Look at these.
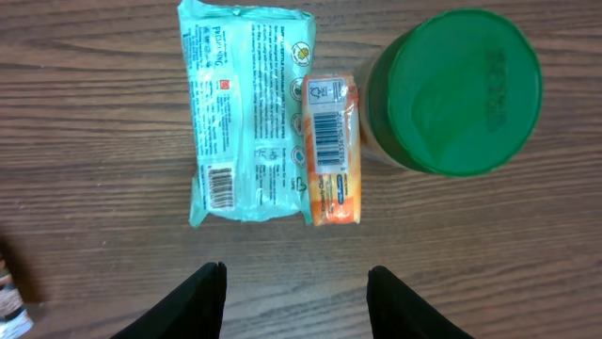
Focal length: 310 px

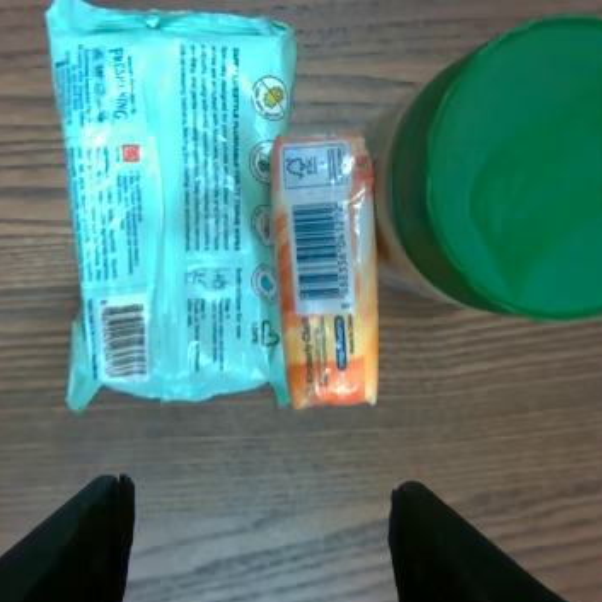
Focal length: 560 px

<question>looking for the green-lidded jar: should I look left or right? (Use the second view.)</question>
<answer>right</answer>
